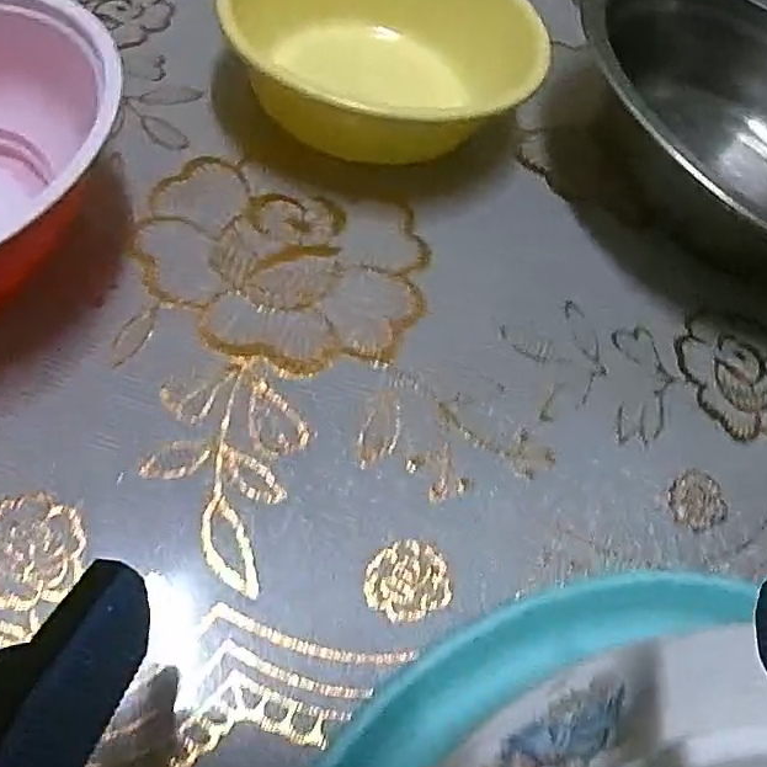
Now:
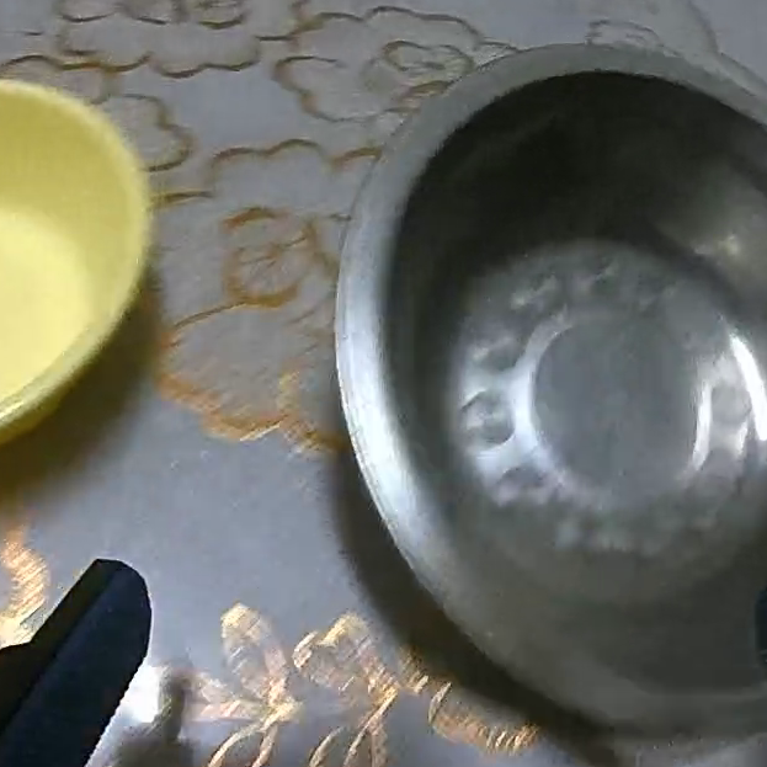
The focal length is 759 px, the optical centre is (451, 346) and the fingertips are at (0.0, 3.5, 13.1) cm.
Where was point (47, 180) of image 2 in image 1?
[449, 12]
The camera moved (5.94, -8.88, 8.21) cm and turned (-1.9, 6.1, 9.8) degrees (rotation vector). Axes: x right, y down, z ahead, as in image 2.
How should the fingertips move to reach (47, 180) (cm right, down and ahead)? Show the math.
In image 1: (449, 12)
Lens distortion: too large to triangulate
Depth by eye: about 18.6 cm
Right of the camera: about -11.2 cm
Down from the camera: about -4.6 cm
From the fingertips = (right, down, depth) - fingertips = (-11.2, -4.6, 18.6) - (0.0, 3.5, 13.1) = (-11.2, -8.1, 5.5) cm
If I closed now, would that point be between the fingertips? no
